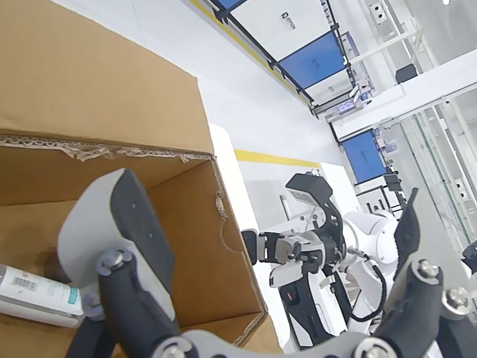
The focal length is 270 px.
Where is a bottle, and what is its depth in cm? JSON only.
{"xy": [16, 292], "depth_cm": 23.1}
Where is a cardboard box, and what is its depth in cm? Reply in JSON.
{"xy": [24, 100], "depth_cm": 18.2}
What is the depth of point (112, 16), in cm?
144.8
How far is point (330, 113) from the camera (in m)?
5.76
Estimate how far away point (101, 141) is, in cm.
23.6
